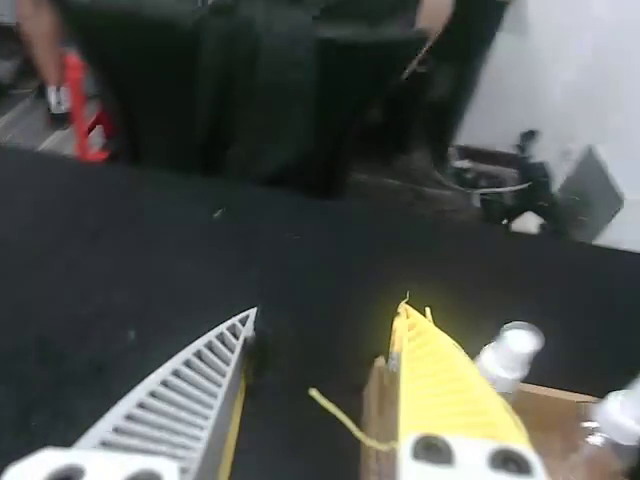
### Can you tell how far the spot at pixel x=506, y=121 is from the camera?
Options: 0.92 m | 1.89 m
1.89 m

### In the actual world, the spot at pixel x=415, y=136 is how far from the spot at pixel x=504, y=178?
Options: 0.61 m | 0.20 m | 0.42 m | 0.29 m
0.42 m

### i need the depth for the spot at pixel x=415, y=136
Options: 2.05 m | 4.55 m | 3.06 m
2.05 m

### Let me know whether the spot at pixel x=562, y=157 is farther from the camera than 0.72 m.
Options: No | Yes
Yes

### quick check: the spot at pixel x=436, y=415 or the spot at pixel x=504, y=178 closer to cam?
Options: the spot at pixel x=436, y=415 | the spot at pixel x=504, y=178
the spot at pixel x=436, y=415

